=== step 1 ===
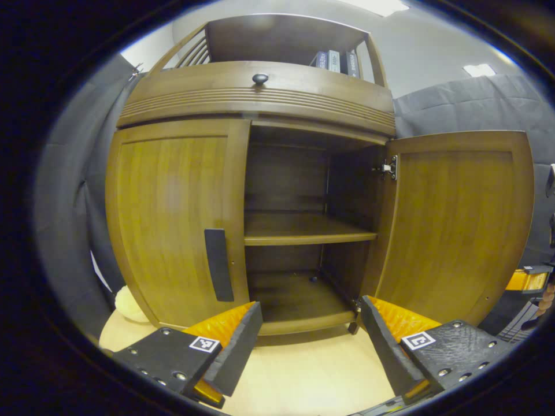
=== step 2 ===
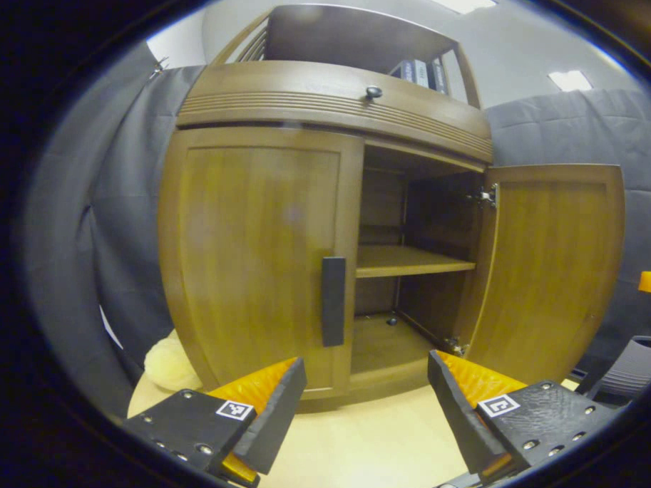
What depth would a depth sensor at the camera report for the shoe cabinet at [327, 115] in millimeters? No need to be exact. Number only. 291
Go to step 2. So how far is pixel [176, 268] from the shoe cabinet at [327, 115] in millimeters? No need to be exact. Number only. 336
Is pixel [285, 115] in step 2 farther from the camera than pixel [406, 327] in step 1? yes
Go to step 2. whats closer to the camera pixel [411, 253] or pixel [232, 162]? pixel [232, 162]
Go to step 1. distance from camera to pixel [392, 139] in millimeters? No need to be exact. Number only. 323
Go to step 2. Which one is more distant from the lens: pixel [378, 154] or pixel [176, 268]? pixel [378, 154]
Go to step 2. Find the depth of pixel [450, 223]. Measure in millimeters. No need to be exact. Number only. 521
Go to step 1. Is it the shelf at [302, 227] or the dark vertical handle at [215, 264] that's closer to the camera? dark vertical handle
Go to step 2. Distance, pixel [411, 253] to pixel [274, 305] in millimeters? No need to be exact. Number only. 377
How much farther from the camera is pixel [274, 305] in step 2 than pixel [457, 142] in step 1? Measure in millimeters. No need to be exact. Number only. 162
